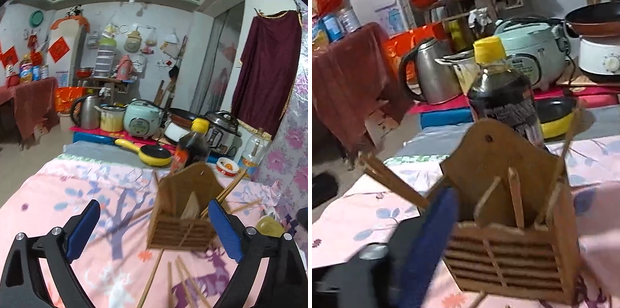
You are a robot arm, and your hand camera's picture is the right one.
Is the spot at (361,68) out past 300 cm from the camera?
no
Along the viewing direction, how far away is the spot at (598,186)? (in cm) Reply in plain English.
From the lens, the spot at (598,186) is about 44.6 cm away.
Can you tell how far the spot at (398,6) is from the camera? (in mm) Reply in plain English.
The distance from the camera to the spot at (398,6) is 2263 mm.
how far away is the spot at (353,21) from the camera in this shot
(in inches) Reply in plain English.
The range from the camera to the spot at (353,21) is 77.1 in.
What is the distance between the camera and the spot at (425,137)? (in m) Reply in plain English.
In camera coordinates, the spot at (425,137) has a depth of 0.921 m.
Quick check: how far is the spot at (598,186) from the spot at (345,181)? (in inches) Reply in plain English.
distance from the spot at (598,186) to the spot at (345,181) is roughly 69.4 in
